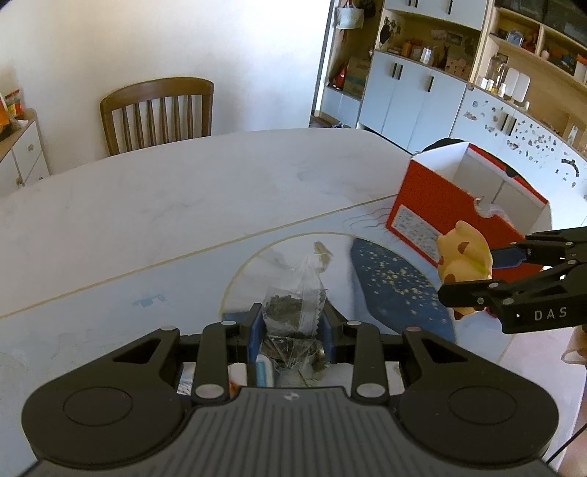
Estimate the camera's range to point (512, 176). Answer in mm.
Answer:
384 millimeters
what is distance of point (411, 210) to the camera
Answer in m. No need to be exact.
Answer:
0.32 meters
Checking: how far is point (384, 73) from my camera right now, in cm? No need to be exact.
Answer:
203 centimeters
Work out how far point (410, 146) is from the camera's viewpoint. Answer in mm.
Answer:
2105 millimeters
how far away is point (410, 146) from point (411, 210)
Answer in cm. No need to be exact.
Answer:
215 centimeters
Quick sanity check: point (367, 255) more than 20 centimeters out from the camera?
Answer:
yes
